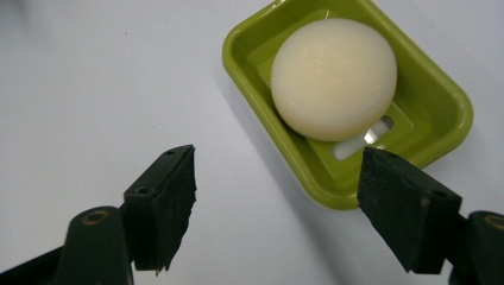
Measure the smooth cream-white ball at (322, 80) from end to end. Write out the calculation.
Actual size ≈ 6.2 cm
Edge pixels: (271, 80), (396, 80)
Size in pixels = 396 − 271 = 125 px
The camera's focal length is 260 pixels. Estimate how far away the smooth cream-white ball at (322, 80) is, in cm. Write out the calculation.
Depth = focal length × actual size ÷ size in pixels = 260 × 6.2 ÷ 125 = 12.9 cm
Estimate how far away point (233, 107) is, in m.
0.189
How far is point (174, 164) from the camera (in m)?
0.067
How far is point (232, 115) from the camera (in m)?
0.187
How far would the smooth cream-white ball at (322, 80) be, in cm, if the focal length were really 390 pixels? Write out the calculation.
Depth = focal length × actual size ÷ size in pixels = 390 × 6.2 ÷ 125 = 19.3 cm
